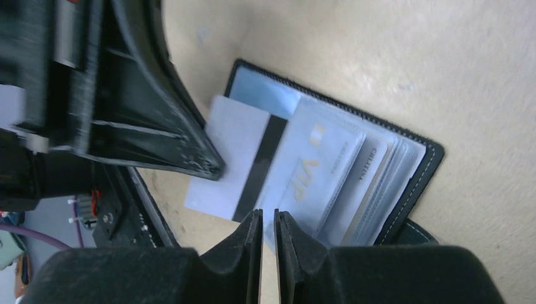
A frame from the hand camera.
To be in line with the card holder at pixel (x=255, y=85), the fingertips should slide 1 cm to the left.
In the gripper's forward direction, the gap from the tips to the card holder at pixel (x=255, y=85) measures 10 cm.
